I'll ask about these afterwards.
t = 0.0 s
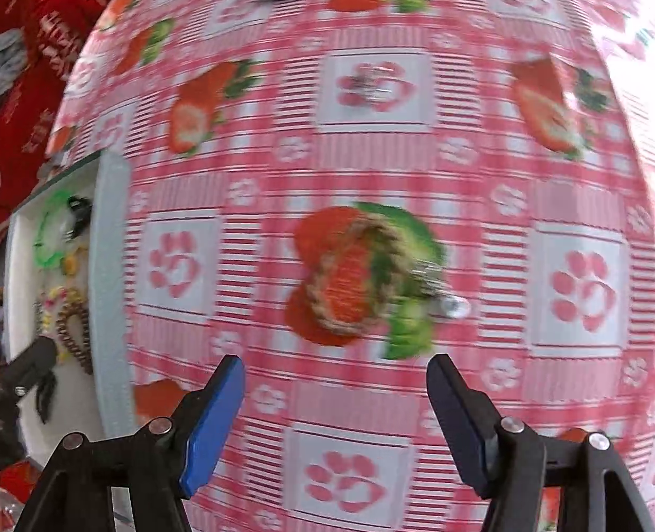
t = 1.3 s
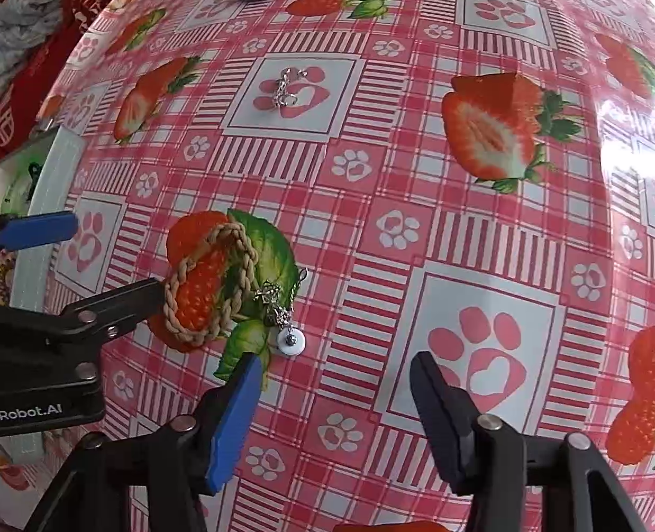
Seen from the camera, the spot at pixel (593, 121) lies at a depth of 13.2 centimeters.
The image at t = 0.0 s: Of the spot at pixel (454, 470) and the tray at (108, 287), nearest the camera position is the spot at pixel (454, 470).
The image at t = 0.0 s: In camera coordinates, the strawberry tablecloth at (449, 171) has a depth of 16.8 centimeters.
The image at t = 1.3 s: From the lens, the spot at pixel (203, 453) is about 6.4 centimeters away.
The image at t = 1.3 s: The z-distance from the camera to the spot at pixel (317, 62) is 17.9 centimeters.
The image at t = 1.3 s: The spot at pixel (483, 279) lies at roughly 13.0 centimeters from the camera.
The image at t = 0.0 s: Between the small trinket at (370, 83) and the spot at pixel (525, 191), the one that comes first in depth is the spot at pixel (525, 191).
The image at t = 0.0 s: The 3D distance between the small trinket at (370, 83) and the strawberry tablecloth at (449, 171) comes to 7.9 centimeters.
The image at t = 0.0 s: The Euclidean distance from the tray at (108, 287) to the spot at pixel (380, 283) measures 18.8 centimeters.
